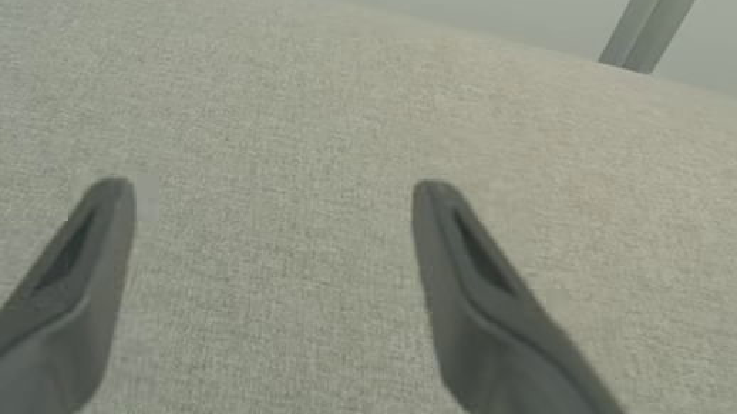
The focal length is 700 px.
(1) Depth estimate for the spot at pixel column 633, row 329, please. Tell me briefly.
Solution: The camera is 28.0 cm from the spot at pixel column 633, row 329.
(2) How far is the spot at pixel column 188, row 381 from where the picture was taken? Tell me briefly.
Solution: 20.8 cm from the camera.
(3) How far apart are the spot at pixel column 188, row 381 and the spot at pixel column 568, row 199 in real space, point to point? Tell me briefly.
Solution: It comes to 19.8 cm.
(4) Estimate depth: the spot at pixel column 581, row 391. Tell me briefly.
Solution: Its depth is about 7.5 cm.
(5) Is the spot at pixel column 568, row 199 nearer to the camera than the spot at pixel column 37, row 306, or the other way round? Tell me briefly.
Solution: Going with the spot at pixel column 37, row 306.
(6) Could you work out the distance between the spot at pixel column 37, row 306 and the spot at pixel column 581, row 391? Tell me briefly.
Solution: They're about 5.9 cm apart.
